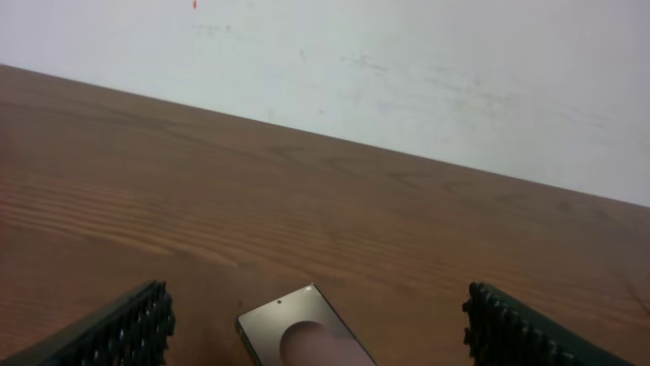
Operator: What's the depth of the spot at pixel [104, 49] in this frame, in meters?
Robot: 0.524 m
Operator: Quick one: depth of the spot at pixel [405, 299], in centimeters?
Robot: 32.7 cm
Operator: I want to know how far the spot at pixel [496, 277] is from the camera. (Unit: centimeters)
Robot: 39.1 cm
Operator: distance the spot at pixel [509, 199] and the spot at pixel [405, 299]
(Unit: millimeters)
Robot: 365 mm
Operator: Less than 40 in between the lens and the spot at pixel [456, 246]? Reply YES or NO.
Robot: YES
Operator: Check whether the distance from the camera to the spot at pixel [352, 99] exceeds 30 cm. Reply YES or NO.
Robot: YES
